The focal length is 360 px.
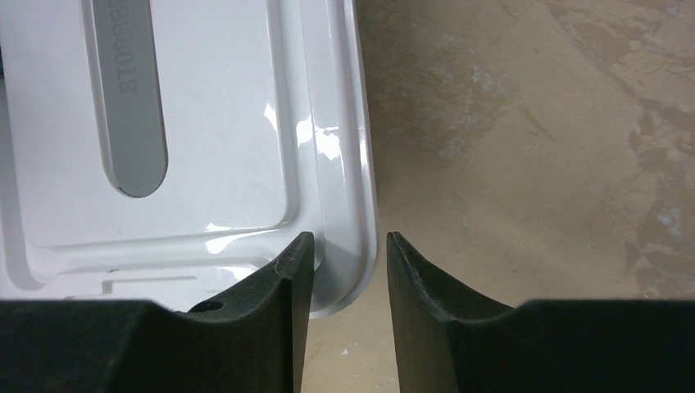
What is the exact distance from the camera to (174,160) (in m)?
0.16

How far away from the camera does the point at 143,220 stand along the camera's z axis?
6.49 inches

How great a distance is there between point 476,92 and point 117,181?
244mm

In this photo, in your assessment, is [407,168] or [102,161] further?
[407,168]

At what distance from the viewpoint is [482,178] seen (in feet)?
0.90

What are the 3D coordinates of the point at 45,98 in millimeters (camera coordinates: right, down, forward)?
(-153, -51, 174)

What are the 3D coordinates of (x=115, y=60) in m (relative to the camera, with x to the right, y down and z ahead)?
(-0.113, -0.067, 0.166)

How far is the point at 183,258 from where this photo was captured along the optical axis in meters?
0.16

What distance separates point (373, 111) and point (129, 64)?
0.579 ft

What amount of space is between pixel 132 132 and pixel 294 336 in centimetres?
13.1

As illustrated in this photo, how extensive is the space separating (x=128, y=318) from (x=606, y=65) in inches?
12.50

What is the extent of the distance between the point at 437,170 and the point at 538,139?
77 mm

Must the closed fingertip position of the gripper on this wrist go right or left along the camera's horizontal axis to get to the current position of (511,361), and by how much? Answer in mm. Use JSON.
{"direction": "right", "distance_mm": 20}

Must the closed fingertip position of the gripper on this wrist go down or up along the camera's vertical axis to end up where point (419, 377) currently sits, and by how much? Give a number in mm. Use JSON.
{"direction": "down", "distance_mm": 23}

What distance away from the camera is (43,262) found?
0.585 ft

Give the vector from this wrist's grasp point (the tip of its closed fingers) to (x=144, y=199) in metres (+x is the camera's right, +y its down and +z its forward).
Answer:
(-0.096, -0.017, 0.015)

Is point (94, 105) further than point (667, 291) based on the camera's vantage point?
No

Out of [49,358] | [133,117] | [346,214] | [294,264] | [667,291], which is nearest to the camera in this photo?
[49,358]

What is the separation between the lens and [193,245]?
0.16 meters

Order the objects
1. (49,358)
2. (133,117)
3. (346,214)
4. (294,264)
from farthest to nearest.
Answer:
(133,117)
(346,214)
(294,264)
(49,358)

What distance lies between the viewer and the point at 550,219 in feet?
0.87

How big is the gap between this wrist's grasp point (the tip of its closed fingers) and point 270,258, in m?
0.04

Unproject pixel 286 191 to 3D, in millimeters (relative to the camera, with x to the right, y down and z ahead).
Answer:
(-28, -4, 148)

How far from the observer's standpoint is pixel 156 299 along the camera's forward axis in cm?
16.5

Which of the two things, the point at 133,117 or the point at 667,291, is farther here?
the point at 667,291

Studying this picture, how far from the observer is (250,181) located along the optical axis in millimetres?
152

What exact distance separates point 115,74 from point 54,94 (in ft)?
0.12
